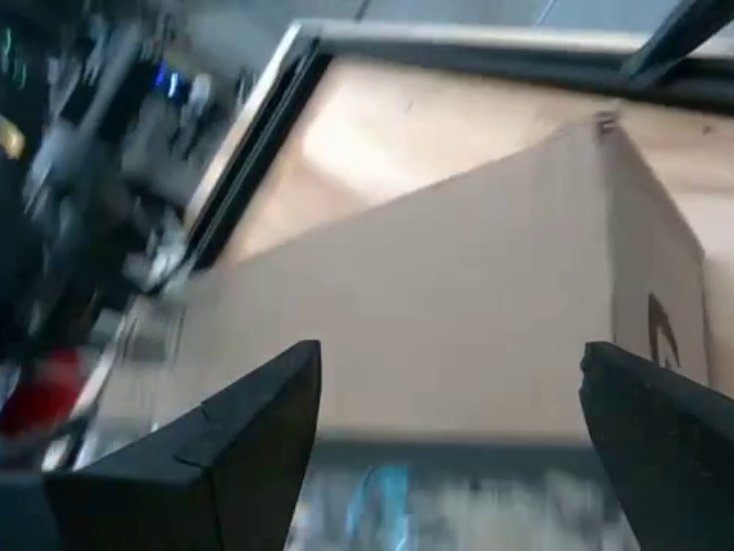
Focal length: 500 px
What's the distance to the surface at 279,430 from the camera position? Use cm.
8 centimeters
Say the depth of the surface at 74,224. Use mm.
297 millimeters
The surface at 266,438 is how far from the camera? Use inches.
3 inches
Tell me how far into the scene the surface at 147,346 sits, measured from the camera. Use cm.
34 centimeters
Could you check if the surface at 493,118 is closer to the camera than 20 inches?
Yes
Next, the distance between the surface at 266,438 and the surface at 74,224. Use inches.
11 inches
